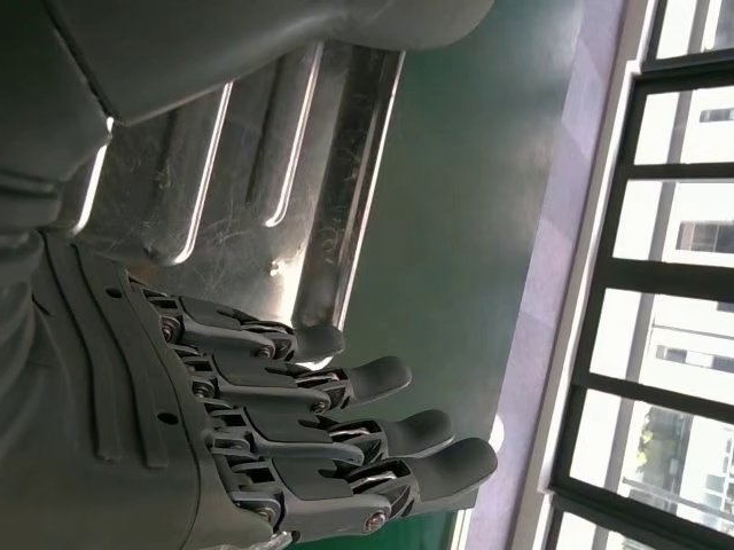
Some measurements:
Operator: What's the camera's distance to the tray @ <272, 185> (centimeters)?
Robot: Depth: 25.0 cm.
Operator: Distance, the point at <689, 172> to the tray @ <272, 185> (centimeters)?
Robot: It's about 295.5 cm.
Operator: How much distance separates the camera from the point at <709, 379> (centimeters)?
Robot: About 231.6 cm from the camera.
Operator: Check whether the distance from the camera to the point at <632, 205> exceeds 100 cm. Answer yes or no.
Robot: Yes.
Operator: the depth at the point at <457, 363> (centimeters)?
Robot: 54.0 cm, roughly.
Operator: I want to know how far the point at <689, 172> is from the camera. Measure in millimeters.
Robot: About 2569 mm.
